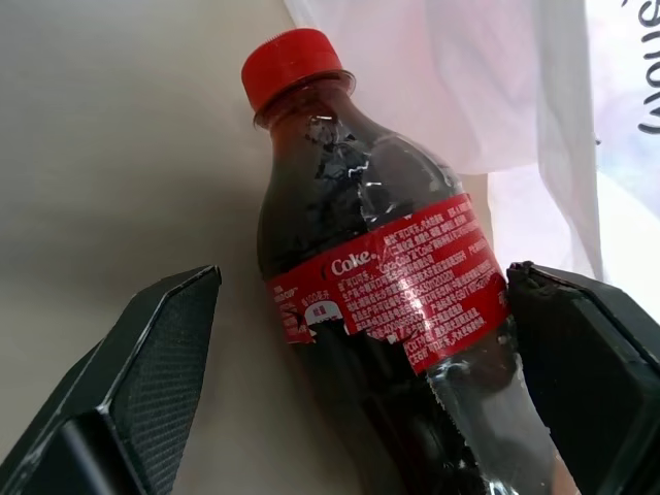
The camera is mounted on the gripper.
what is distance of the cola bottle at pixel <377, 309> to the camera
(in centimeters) The depth is 8.8 centimeters.
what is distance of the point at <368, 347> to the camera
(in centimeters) The depth is 8.6 centimeters.
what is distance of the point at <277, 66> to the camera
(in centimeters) The depth is 10.1 centimeters.
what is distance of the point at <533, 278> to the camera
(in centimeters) The depth is 8.7 centimeters.
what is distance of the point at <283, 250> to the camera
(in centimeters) The depth is 9.7 centimeters.
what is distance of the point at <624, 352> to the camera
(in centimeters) The depth is 6.1 centimeters.
